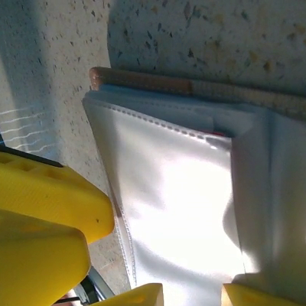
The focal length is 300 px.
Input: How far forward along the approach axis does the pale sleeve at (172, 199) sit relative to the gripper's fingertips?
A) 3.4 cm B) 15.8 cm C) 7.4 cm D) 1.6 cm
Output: D)
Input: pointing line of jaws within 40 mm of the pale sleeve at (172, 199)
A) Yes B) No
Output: A)
